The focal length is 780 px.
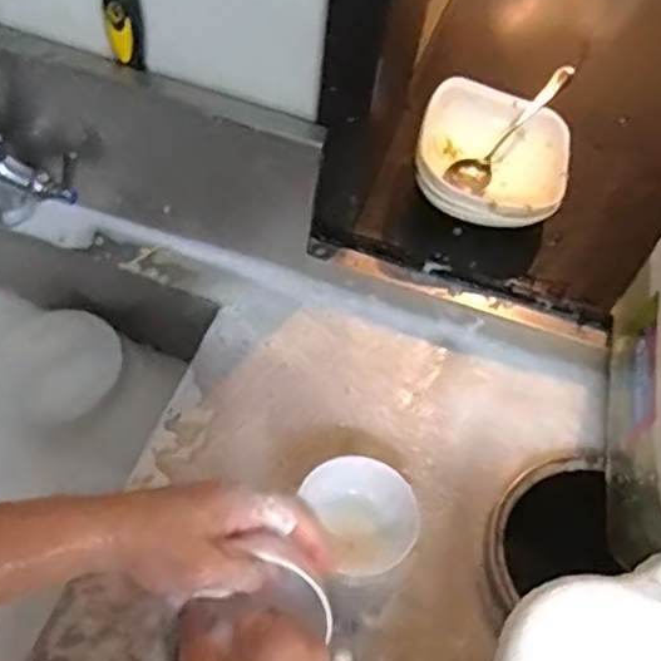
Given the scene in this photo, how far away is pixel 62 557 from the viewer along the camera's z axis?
17.21 inches

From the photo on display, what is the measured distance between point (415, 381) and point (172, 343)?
1.195 feet

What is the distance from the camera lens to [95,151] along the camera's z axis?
823 millimetres

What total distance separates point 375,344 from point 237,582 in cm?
40.5

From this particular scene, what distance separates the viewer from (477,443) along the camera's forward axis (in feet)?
2.545

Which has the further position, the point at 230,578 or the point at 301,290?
the point at 301,290

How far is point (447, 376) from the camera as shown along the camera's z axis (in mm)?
810

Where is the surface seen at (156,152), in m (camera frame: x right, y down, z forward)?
(-0.181, -0.185, 0.814)

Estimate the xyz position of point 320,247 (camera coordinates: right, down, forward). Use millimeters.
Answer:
(-11, -88, 840)

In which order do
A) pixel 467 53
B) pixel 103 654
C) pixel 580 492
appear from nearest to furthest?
1. pixel 103 654
2. pixel 580 492
3. pixel 467 53

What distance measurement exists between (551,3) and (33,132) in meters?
1.068

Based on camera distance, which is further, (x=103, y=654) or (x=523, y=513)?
(x=523, y=513)

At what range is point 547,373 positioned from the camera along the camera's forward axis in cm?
82.1

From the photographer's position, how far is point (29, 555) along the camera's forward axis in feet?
1.413

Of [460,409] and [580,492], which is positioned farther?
[580,492]

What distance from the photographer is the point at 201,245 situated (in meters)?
0.886

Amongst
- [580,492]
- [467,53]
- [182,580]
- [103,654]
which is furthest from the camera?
[467,53]

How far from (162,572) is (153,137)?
0.496 meters

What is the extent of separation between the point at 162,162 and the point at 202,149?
53 millimetres

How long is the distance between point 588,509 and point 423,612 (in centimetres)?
27.9

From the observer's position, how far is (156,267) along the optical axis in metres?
0.867

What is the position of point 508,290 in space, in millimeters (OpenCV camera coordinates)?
(185, -41, 832)

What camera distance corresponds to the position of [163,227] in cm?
88.3
